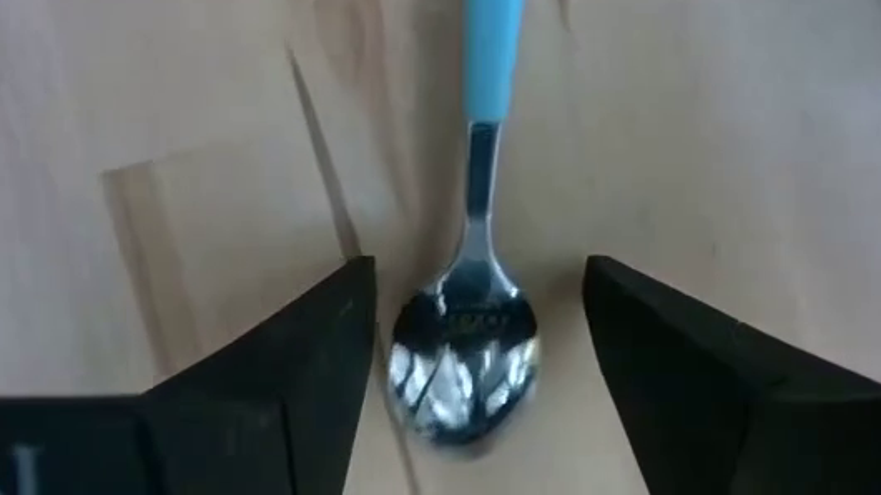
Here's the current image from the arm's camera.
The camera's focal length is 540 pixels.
the spoon distance (gripper tips) (millimeters): 17
end effector to the light-blue handle axial (millimeters): 6
TCP correction for the light-blue handle (millimeters; count right and up as positive): (-2, 53)
